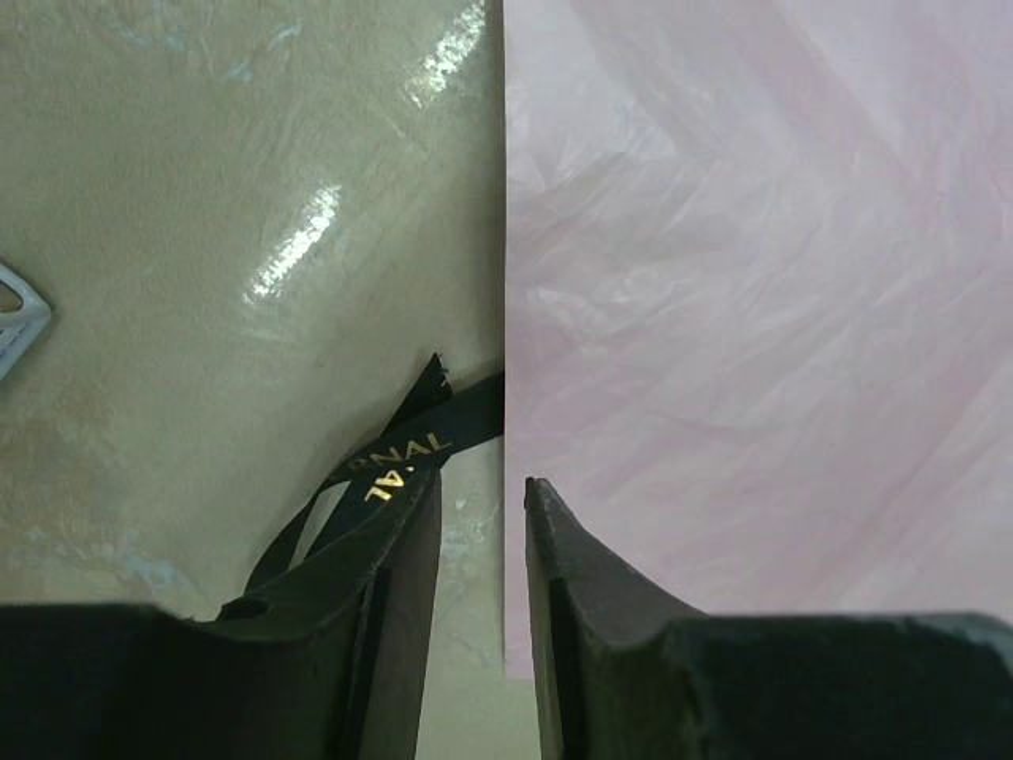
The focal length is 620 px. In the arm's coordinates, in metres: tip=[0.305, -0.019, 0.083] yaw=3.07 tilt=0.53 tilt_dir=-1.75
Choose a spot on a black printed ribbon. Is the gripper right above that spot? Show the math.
Black printed ribbon: at (437, 423)
Spot straight below the gripper: (477, 401)
Error right in the picture ≈ -0.013 m
Error up in the picture ≈ -0.006 m
Picture right, in the arm's axes = (cos(yaw), sin(yaw)) = (cos(3.07), sin(3.07)) = (-0.997, 0.072)
Picture up, in the arm's axes = (-sin(yaw), cos(yaw)) = (-0.072, -0.997)
Move = error right × picture right + error up × picture up = -0.013 × (-0.997, 0.072) + (-0.006) × (-0.072, -0.997) = (0.013, 0.005) m
New position = tip + move = (0.305, -0.019) + (0.013, 0.005) = (0.318, -0.014) m
Length of the move = √(0.013² + 0.005²) = 0.014 m
Lined up (within 0.02 m)? 0.014 < 0.02, so yes
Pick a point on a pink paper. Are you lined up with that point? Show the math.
Pink paper: at (762, 190)
Spot straight below the gripper: (477, 401)
Error right in the picture ≈ 0.087 m
Error up in the picture ≈ 0.068 m
Picture right, in the arm's axes = (cos(yaw), sin(yaw)) = (cos(3.07), sin(3.07)) = (-0.997, 0.072)
Picture up, in the arm's axes = (-sin(yaw), cos(yaw)) = (-0.072, -0.997)
Move = error right × picture right + error up × picture up = 0.087 × (-0.997, 0.072) + 0.068 × (-0.072, -0.997) = (-0.092, -0.062) m
New position = tip + move = (0.305, -0.019) + (-0.092, -0.062) = (0.213, -0.081) m
Length of the move = √((-0.092)² + (-0.062)²) = 0.111 m
Lined up (within 0.02 m)? 0.111 ≥ 0.02, so no
